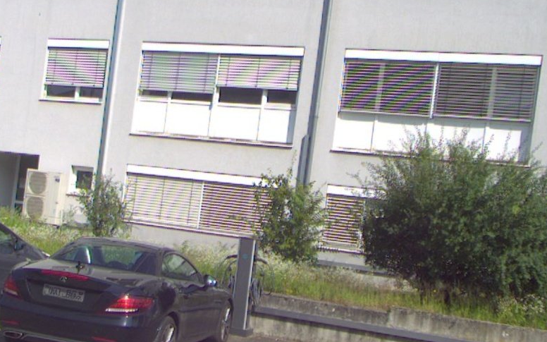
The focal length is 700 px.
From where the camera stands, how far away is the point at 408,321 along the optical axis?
34.1 ft

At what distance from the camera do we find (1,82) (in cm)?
1908

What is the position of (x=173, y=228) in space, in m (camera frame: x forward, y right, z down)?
(17.34, -2.52, 1.39)

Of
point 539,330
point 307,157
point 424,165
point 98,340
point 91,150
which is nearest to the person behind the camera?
point 98,340

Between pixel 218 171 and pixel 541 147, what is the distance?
718 cm

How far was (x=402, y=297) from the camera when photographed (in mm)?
10883

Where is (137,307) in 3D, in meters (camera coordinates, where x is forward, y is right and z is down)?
(6.52, -1.31, 1.27)

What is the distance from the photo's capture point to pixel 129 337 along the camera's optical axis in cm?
637

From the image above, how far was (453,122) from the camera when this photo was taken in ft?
53.0

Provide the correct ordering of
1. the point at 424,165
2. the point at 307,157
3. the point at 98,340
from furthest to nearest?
the point at 307,157
the point at 424,165
the point at 98,340

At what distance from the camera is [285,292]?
37.3ft

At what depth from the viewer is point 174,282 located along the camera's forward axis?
24.7 feet

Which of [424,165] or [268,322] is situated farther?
[424,165]

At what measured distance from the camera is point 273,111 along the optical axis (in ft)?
56.5

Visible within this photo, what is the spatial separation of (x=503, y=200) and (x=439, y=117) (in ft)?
16.7

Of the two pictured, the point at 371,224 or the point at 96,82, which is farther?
the point at 96,82

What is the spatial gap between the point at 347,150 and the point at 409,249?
5077 mm

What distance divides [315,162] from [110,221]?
17.7ft

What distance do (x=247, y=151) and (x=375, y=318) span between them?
24.2 ft

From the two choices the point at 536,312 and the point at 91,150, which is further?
the point at 91,150

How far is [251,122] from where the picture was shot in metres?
17.3

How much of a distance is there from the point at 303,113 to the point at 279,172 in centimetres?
143

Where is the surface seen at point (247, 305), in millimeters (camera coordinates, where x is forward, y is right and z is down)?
(10533, -396, 1988)
